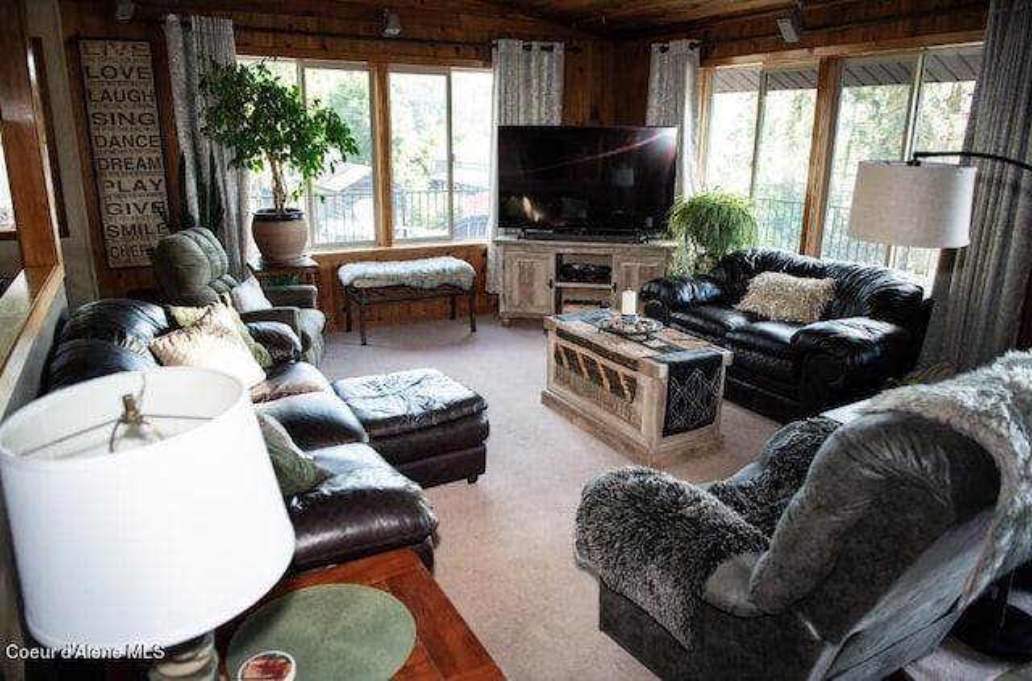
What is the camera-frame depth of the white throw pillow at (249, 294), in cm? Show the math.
Opposite edges: (248, 277), (267, 309)
Physical size across the line of sight ≈ 21.6 cm
Apparent size = √((267 - 248)² + (309 - 277)²) = 37 px
Focal length ≈ 700 px
Depth = focal length × physical size / apparent size = 700 × 21.6 / 37 = 408.6 cm
